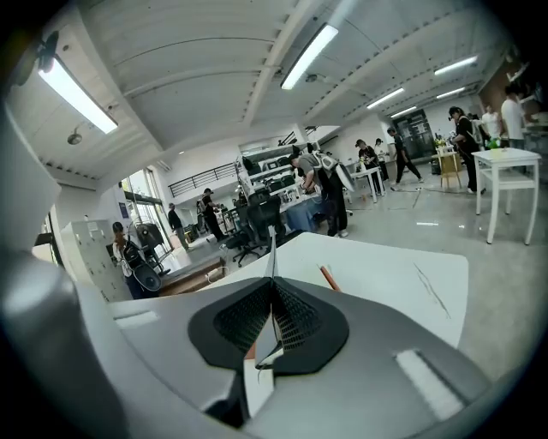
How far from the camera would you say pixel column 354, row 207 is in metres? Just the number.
2.84
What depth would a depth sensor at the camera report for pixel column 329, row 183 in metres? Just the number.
1.69
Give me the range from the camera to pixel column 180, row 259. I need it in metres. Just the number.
3.12
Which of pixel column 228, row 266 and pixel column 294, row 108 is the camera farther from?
pixel column 294, row 108
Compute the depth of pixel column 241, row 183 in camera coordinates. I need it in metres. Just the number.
2.70
